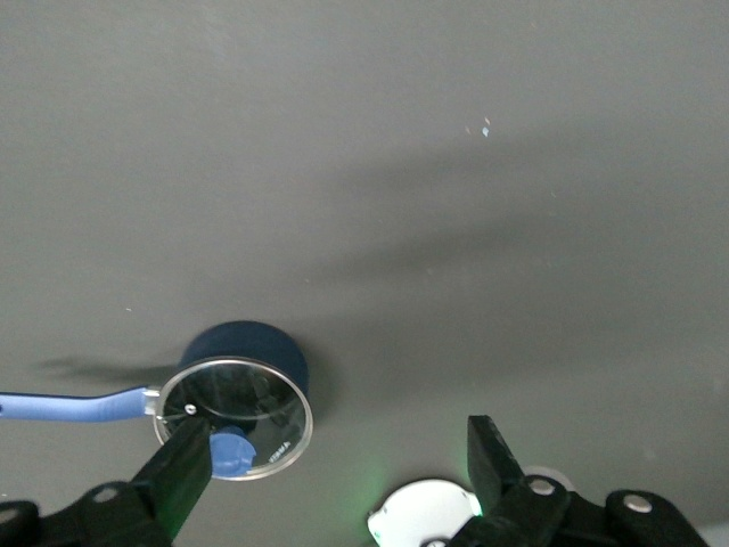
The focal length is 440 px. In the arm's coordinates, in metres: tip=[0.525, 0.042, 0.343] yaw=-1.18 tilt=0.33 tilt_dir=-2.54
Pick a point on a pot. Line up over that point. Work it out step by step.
Pot: at (245, 389)
Where the gripper would land: (334, 210)
Gap right in the image ≈ -0.106 m
Gap up in the image ≈ -0.176 m
Image right, in the arm's axes = (cos(yaw), sin(yaw)) = (cos(-1.18), sin(-1.18)) = (0.381, -0.925)
Image up, in the arm's axes = (-sin(yaw), cos(yaw)) = (0.925, 0.381)
Move = gap right × image right + gap up × image up = -0.106 × (0.381, -0.925) + (-0.176) × (0.925, 0.381) = (-0.203, 0.031) m
Goal = tip + move = (0.525, 0.042) + (-0.203, 0.031) = (0.322, 0.073) m
Length of the move = √((-0.203)² + 0.031²) = 0.205 m
Lined up to begin with (within 0.02 m)? 0.205 ≥ 0.02, so no
